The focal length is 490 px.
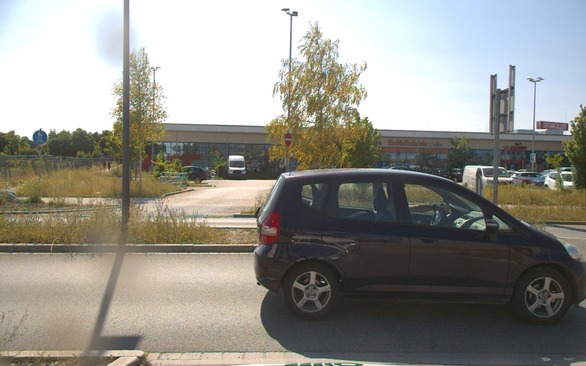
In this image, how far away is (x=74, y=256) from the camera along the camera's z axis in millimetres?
8051

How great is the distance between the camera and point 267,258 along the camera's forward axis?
5.00m

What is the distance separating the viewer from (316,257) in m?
5.04

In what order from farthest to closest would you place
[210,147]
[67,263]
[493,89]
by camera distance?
[210,147]
[493,89]
[67,263]

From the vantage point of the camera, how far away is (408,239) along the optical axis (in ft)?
16.6

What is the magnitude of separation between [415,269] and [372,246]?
50 cm

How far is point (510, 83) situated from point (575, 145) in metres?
15.3

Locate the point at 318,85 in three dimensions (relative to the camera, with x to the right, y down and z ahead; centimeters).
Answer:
(94, -417, 2289)

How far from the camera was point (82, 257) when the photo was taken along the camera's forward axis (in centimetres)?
805

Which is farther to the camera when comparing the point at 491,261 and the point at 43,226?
the point at 43,226

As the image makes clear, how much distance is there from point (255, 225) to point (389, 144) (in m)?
67.4

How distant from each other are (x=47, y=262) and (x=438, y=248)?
5957mm

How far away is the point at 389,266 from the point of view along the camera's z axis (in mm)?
5028

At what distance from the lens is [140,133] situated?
23862 millimetres

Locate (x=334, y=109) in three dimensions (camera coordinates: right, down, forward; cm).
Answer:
(170, -314, 2292)

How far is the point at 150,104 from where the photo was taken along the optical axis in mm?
24160

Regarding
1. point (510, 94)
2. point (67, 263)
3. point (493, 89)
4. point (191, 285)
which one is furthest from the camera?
point (493, 89)

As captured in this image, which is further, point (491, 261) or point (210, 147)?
point (210, 147)

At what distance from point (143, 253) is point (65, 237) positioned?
172cm

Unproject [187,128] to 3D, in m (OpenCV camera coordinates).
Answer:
(-14.03, -6.22, 62.88)

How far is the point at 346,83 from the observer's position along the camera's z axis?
24099 millimetres

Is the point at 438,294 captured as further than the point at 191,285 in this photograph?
No

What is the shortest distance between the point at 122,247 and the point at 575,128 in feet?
91.2
